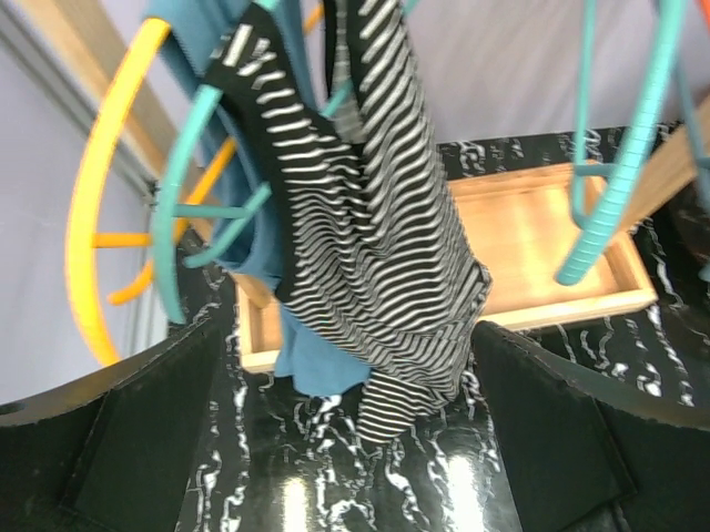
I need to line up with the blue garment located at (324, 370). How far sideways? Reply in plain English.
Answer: From here, 4.0 centimetres left.
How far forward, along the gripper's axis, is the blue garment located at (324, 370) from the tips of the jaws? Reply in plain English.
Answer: 17.8 centimetres.
